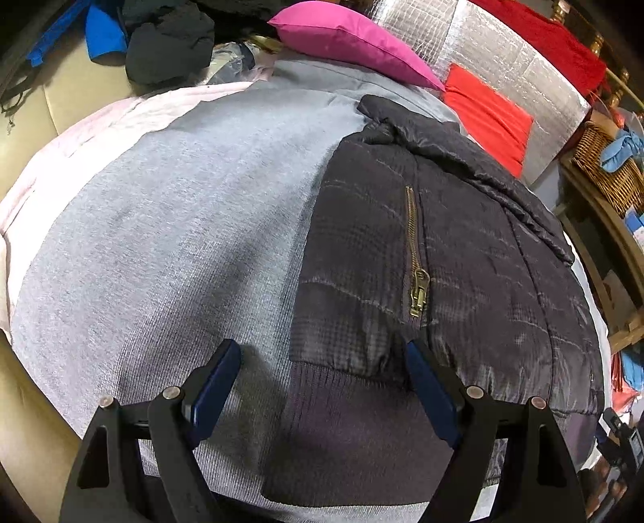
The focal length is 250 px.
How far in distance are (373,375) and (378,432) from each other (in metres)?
0.028

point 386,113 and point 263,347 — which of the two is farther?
point 386,113

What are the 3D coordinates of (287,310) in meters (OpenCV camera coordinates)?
(-0.018, 0.018, 0.131)

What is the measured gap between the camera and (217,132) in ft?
0.749

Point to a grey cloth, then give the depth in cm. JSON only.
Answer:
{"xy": [161, 241], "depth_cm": 13.3}

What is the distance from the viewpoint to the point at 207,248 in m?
0.134

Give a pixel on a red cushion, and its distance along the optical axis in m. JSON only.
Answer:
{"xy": [487, 117], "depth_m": 0.602}

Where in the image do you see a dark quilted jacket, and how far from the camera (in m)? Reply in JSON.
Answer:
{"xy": [443, 250], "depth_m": 0.169}

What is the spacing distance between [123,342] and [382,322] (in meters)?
0.133

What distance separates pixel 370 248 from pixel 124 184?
22.1 centimetres

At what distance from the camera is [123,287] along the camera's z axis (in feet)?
0.362

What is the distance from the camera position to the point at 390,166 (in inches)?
8.53

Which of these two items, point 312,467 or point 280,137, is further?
point 280,137

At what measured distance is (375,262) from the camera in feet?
0.455

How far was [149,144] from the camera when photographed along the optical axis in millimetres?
197

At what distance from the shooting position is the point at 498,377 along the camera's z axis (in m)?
0.113

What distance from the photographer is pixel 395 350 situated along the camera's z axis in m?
0.111

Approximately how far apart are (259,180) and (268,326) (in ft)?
0.394

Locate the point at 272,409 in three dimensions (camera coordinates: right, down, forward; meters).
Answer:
(-0.023, 0.061, 0.101)
